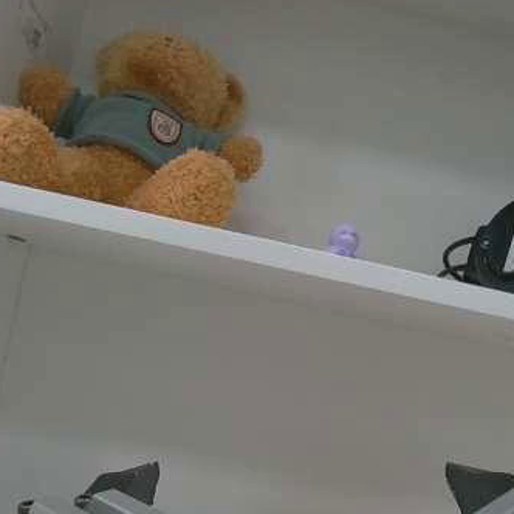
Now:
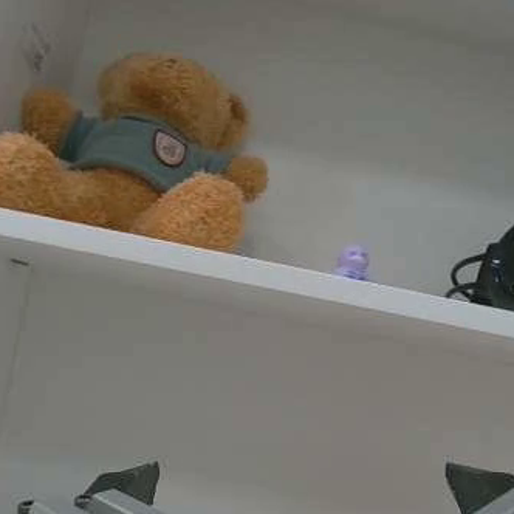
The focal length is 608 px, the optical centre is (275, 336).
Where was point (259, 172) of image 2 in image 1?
[254, 152]
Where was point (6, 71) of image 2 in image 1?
[4, 47]
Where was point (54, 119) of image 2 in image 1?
[52, 97]
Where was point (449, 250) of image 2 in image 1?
[441, 231]
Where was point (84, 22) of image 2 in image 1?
[83, 1]
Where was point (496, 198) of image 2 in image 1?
[490, 183]
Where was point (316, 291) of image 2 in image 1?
[303, 267]
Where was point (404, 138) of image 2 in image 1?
[400, 122]
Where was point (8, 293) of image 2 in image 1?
[5, 268]
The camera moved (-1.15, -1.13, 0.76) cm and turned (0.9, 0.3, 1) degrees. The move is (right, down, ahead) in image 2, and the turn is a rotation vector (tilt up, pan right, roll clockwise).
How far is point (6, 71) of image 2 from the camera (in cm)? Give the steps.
Same point in image 1: (4, 47)
Lens distortion: small
Without the rotation = (4, 47) rotated by (-0.9, -0.3, -1) degrees = (-3, 63)
Disparity in x = -3 − 6 = -9 px, too small to triangulate
Estimated depth ≈ 49.3 cm
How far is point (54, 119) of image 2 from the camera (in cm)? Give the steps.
Same point in image 1: (52, 97)
Lens distortion: small
Without the rotation = (52, 97) rotated by (-0.9, -0.3, -1) degrees = (46, 111)
Disparity in x = 46 − 54 = -8 px, too small to triangulate
Estimated depth ≈ 53.8 cm
